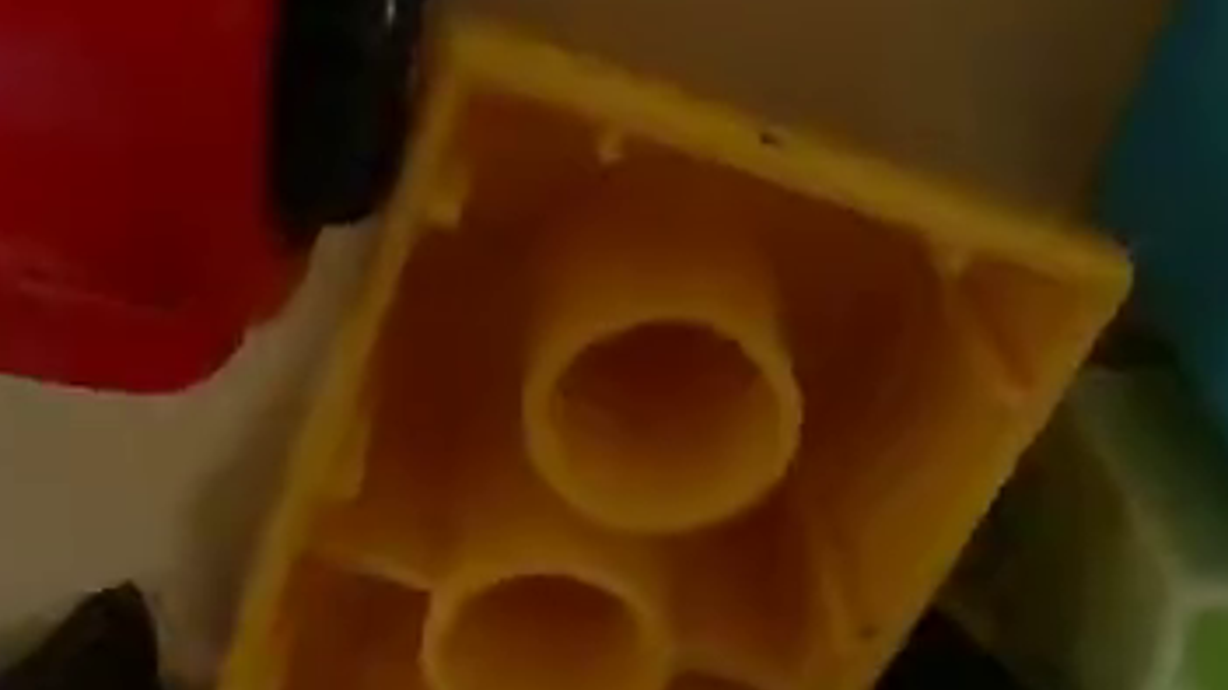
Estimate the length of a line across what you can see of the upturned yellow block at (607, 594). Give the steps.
Real size ≈ 3.5 cm
Endpoints: (293, 478), (864, 689)
Apparent size = √((864 − 293)² + (689 − 478)²) = 609 px
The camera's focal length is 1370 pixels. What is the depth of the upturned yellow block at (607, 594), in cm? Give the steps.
Depth = focal length × real size / apparent size = 1370 × 3.5 / 609 = 7.9 cm
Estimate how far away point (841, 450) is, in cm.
7.9
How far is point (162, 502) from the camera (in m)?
0.101
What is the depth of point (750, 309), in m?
0.070
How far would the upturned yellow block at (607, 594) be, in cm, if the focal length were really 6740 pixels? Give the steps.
Depth = focal length × real size / apparent size = 6740 × 3.5 / 609 = 38.7 cm
